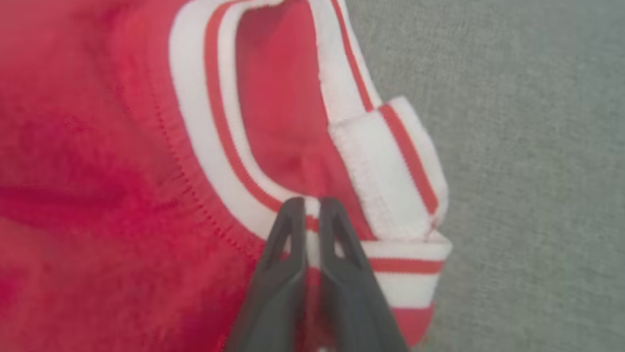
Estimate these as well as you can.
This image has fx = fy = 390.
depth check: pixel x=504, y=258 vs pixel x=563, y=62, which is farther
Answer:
pixel x=563, y=62
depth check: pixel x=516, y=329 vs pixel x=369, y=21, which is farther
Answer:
pixel x=369, y=21
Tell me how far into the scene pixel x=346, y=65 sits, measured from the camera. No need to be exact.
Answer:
around 5 inches
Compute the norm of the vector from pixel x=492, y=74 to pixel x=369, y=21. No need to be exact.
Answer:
around 2 inches
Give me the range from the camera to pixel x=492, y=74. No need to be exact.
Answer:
around 6 inches
